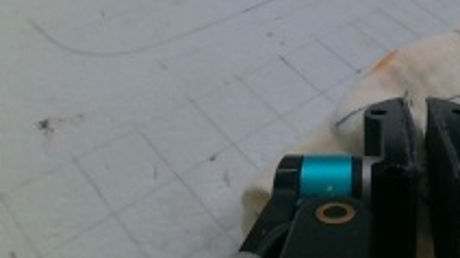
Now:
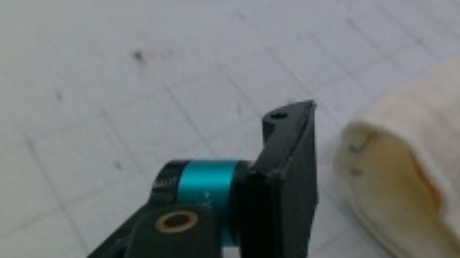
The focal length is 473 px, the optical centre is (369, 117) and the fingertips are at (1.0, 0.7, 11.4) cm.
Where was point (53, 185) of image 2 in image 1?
out of view
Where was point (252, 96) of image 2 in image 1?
[170, 156]
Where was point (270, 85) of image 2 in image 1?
[191, 141]
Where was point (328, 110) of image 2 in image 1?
[255, 161]
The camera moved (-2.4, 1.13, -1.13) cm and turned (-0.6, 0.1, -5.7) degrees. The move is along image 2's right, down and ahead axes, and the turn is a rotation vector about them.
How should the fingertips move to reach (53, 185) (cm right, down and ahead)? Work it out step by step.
Match in image 1: out of view, so can't triangulate
Depth ≈ 12.3 cm
Right of the camera = (x - centre x) × depth / focal length = (53 - 369) × 12.3 / 473 = -8.2 cm
Down from the camera = (y - centre y) × depth / focal length = (185 - 117) × 12.3 / 473 = 1.8 cm
Offset = (right, down, depth) - fingertips = (-8.2, 1.8, 12.3) - (1.0, 0.7, 11.4) = (-9.2, 1.1, 0.9) cm
Between the fingers? no
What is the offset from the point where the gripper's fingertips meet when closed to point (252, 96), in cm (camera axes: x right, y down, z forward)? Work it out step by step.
Match in image 1: (170, 156)
Lens distortion: small
With the camera's turn undone = (170, 156) rotated by (0.6, -0.1, 5.7) degrees = (167, 131)
Shift in x = 167 - 252 = -85 px
Pixels from centre = 167 - 369 = -202 px
Depth = (focal length × move right - pixels from centre × move ahead) / shift = (473 × (-2.4) - (-202) × (-1.13)) / (-85) = (-1135.2 - 228.26) / (-85) = -1363.46 / (-85) = 16.0 cm
Right of the camera = (x - centre x) × depth / focal length = (252 - 369) × 16.0 / 473 = -4.0 cm
Down from the camera = (y - centre y) × depth / focal length = (96 - 117) × 16.0 / 473 = -0.7 cm
Offset = (right, down, depth) - fingertips = (-4.0, -0.7, 16.0) - (1.0, 0.7, 11.4) = (-5.0, -1.4, 4.6) cm
Between the fingers? no
